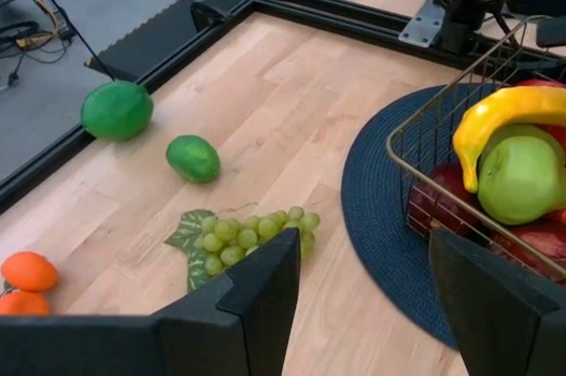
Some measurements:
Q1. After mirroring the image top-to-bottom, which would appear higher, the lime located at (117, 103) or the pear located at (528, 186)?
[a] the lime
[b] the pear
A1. b

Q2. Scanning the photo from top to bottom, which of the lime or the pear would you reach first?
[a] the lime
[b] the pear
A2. a

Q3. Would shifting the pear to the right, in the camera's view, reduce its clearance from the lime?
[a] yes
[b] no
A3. b

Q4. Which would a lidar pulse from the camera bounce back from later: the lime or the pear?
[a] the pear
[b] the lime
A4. b

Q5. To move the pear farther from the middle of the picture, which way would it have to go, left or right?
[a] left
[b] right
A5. b

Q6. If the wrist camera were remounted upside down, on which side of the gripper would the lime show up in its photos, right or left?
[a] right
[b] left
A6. a

